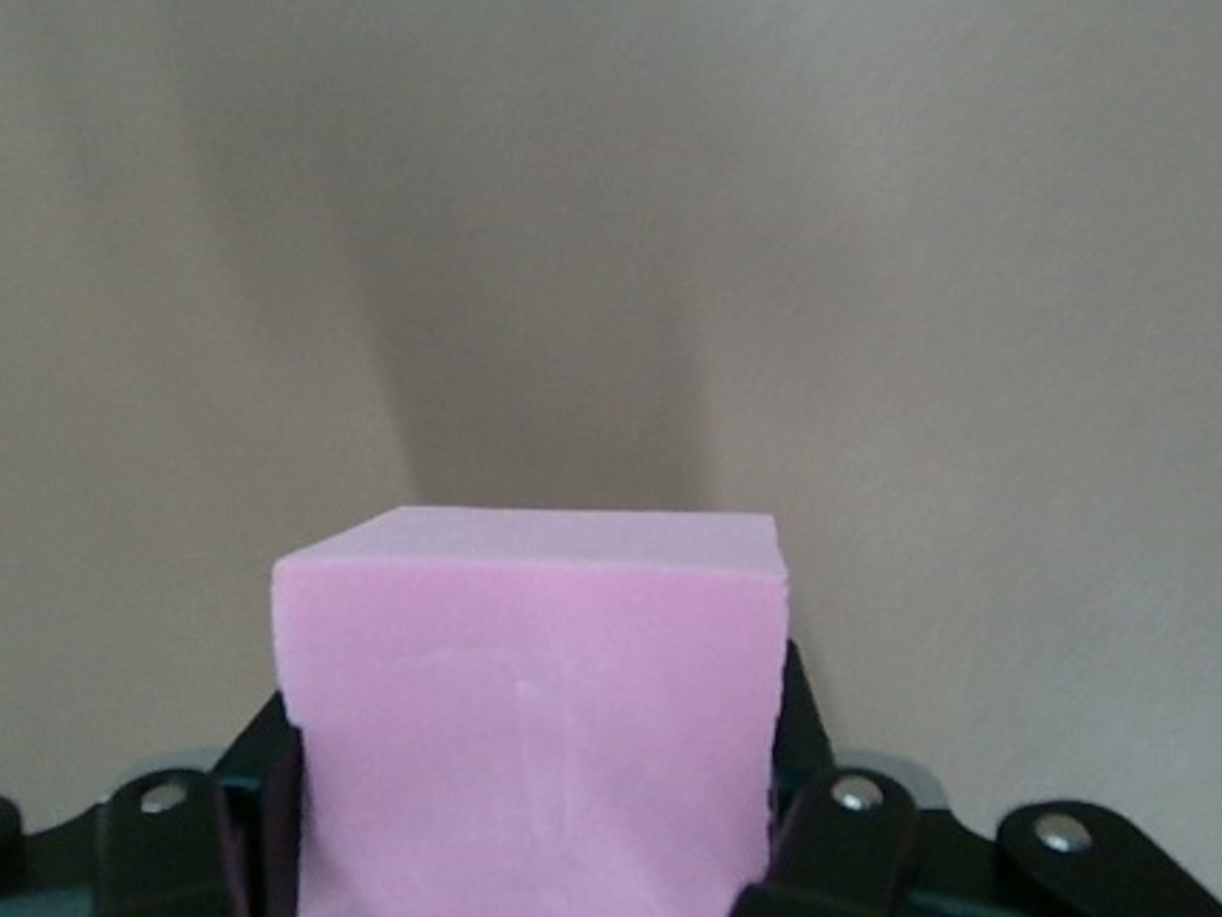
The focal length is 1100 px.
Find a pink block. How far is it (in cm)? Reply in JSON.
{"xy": [533, 700], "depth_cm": 12.7}
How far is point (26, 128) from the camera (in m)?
0.283
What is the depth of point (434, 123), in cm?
25.9
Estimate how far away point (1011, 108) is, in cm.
23.2
